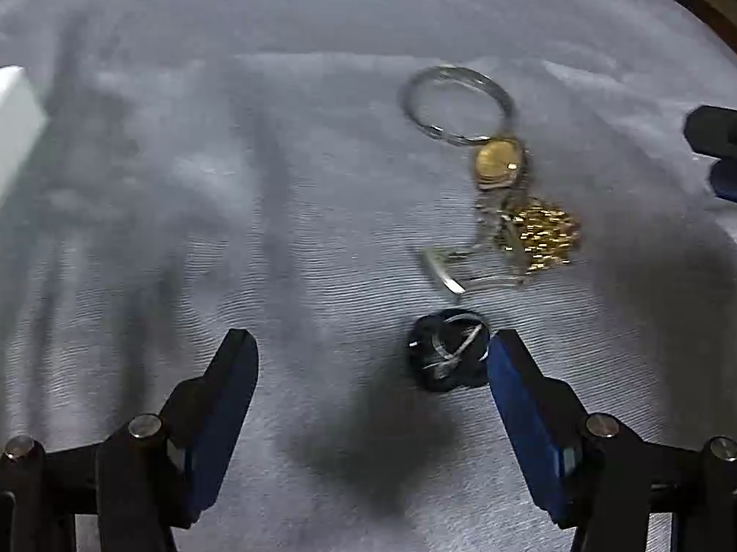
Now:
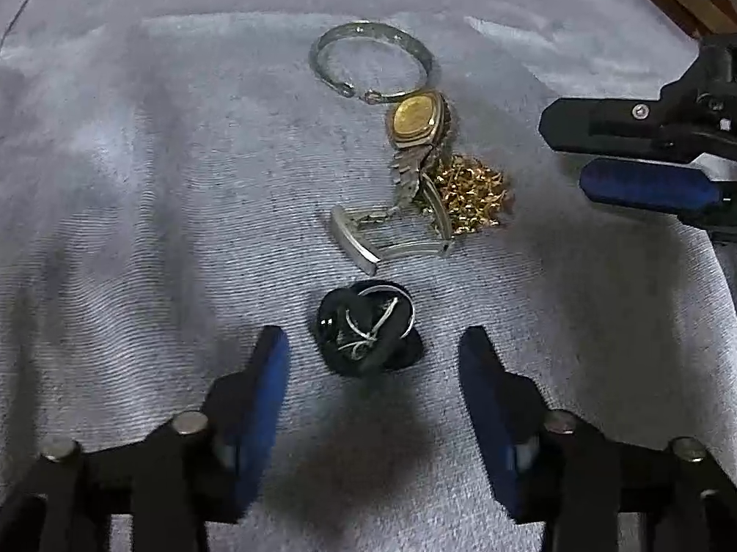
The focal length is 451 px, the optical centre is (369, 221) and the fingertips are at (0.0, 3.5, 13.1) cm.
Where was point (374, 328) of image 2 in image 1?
[457, 351]
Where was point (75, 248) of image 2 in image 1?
[187, 267]
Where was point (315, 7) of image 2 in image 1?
[402, 49]
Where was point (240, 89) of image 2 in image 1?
[334, 127]
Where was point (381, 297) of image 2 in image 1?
[464, 324]
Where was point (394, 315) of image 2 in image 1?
[475, 340]
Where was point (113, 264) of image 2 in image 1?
[223, 283]
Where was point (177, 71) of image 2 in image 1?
[274, 107]
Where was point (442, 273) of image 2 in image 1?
[517, 305]
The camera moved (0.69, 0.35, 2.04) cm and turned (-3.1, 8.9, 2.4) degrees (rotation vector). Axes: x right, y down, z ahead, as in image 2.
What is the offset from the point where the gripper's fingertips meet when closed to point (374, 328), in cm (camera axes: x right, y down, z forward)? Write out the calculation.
In image 1: (457, 351)
Lens distortion: too large to triangulate
Estimated depth ≈ 12.7 cm
Right of the camera = (x - centre x) · depth / focal length = (374 - 369) · 12.7 / 451 = 0.1 cm
Down from the camera = (y - centre y) · depth / focal length = (328 - 221) · 12.7 / 451 = 3.0 cm
Offset = (right, down, depth) - fingertips = (0.1, 3.0, 12.7) - (0.0, 3.5, 13.1) = (0.1, -0.5, -0.4) cm
Between the fingers? yes
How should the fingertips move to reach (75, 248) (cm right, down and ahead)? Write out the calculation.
In image 1: (187, 267)
Lens distortion: too large to triangulate
Estimated depth ≈ 13.5 cm
Right of the camera ≈ -10.4 cm
Down from the camera ≈ 1.0 cm
Offset = (right, down, depth) - fingertips = (-10.4, 1.0, 13.5) - (0.0, 3.5, 13.1) = (-10.4, -2.5, 0.4) cm
Between the fingers? no
